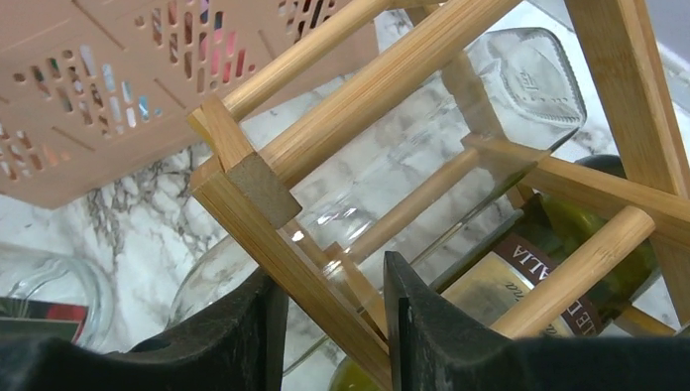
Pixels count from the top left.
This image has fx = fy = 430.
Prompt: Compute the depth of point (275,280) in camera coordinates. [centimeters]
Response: 11.3

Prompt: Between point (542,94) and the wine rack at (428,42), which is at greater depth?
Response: point (542,94)

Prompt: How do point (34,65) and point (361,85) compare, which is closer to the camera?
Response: point (361,85)

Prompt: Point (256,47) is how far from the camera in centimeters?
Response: 31.3

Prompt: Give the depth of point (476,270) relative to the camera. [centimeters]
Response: 21.0

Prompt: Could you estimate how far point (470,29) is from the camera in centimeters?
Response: 11.3

